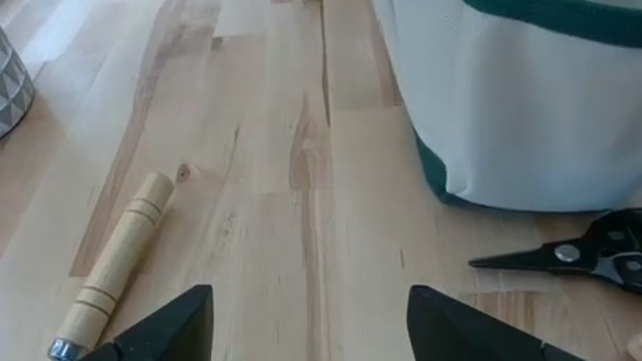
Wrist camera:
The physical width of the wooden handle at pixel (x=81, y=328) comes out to 1.5 centimeters.
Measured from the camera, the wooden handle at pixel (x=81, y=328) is 18.6 centimeters away.
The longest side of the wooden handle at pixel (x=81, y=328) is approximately 9.0 centimeters.
